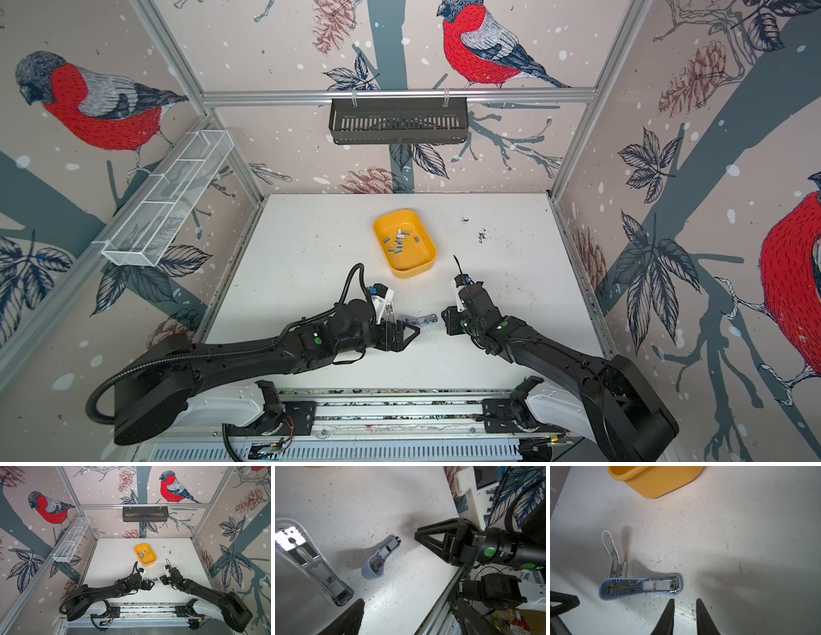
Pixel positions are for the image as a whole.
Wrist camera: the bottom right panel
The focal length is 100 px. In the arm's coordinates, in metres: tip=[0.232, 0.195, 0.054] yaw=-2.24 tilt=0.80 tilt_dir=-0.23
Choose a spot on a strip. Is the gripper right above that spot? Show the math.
Strip: pixel (662, 585)
Where the gripper would land: (696, 595)
Error right in the picture ≈ -0.050 m
Error up in the picture ≈ 0.012 m
Picture right, in the arm's axes = (cos(yaw), sin(yaw)) = (cos(-2.24), sin(-2.24)) = (-0.620, -0.784)
Picture up, in the arm's axes = (-sin(yaw), cos(yaw)) = (0.784, -0.620)
Move = error right × picture right + error up × picture up = -0.050 × (-0.620, -0.784) + 0.012 × (0.784, -0.620) = (0.040, 0.032) m
Target = tip + move = (0.232, 0.195) + (0.040, 0.032) = (0.272, 0.227) m
Length of the move = √(0.040² + 0.032²) = 0.051 m
Lined up (within 0.02 m)? 0.051 ≥ 0.02, so no
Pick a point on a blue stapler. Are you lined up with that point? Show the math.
Blue stapler: pixel (639, 587)
Where the gripper would land: (696, 595)
Error right in the picture ≈ -0.085 m
Error up in the picture ≈ 0.008 m
Picture right, in the arm's axes = (cos(yaw), sin(yaw)) = (cos(-2.24), sin(-2.24)) = (-0.620, -0.784)
Picture up, in the arm's axes = (-sin(yaw), cos(yaw)) = (0.784, -0.620)
Move = error right × picture right + error up × picture up = -0.085 × (-0.620, -0.784) + 0.008 × (0.784, -0.620) = (0.059, 0.062) m
Target = tip + move = (0.232, 0.195) + (0.059, 0.062) = (0.291, 0.257) m
Length of the move = √(0.059² + 0.062²) = 0.086 m
Lined up (within 0.02 m)? 0.086 ≥ 0.02, so no
